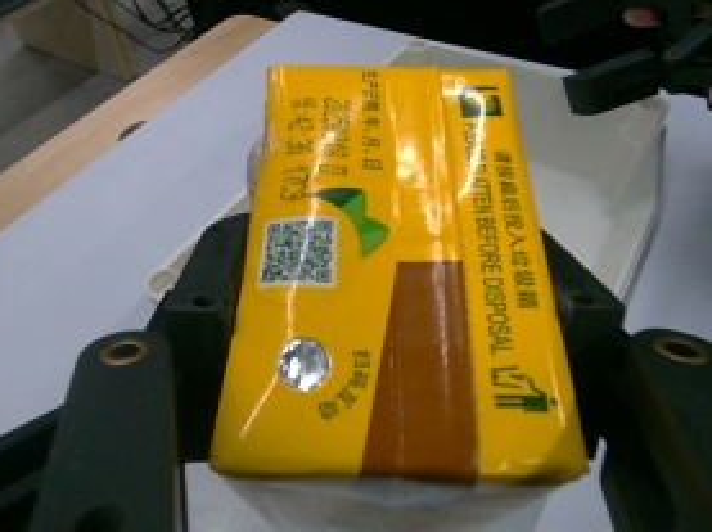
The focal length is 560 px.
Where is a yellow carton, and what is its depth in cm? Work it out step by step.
Position in the image: (397, 273)
Endpoints: (244, 269), (548, 277)
Size in pixels = sqrt((548 - 244)^2 + (277 - 269)^2) = 304 px
Real size: about 4.2 cm
Depth = focal length * real size / size in pixels = 560 * 4.2 / 304 = 7.7 cm
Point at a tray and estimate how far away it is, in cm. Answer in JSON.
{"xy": [638, 158], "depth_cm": 36.0}
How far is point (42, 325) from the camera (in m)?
0.378
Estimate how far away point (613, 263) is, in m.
0.354
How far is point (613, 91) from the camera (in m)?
0.265
